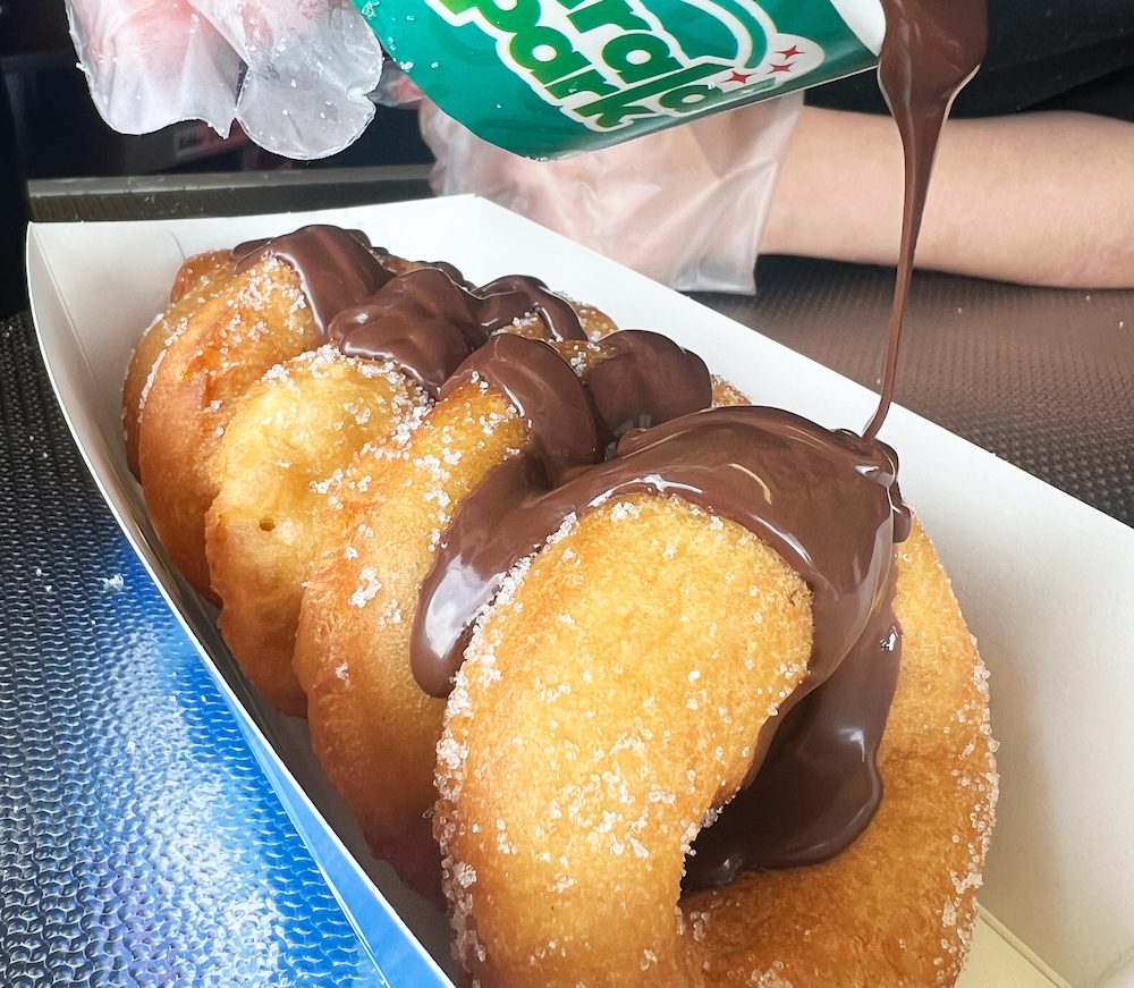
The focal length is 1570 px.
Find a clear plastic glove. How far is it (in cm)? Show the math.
Pixel: (642, 192)
Edges: (434, 175), (768, 199)
Span in the image = sqrt((768 - 434)^2 + (199 - 175)^2) = 335 px
Actual span ≈ 9.3 cm
Distance from the camera = focal length * actual span / span in the image = 1570 * 9.3 / 335 = 43.6 cm
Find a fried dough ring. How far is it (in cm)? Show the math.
Pixel: (375, 632)
Edges: (375, 854), (462, 387)
Span in the image = sqrt((462 - 375)^2 + (854 - 387)^2) = 475 px
Actual span ≈ 6.9 cm
Distance from the camera = focal length * actual span / span in the image = 1570 * 6.9 / 475 = 22.8 cm
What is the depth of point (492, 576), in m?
0.22
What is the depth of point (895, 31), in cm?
21.1
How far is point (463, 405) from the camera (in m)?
0.24
